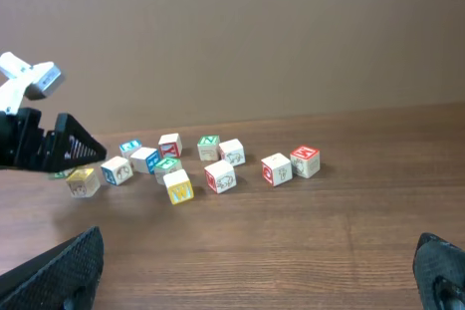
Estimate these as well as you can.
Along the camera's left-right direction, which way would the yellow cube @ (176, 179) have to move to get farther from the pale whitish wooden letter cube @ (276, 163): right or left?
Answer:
left
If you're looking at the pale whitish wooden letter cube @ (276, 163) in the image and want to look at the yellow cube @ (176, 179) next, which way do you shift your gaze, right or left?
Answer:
left
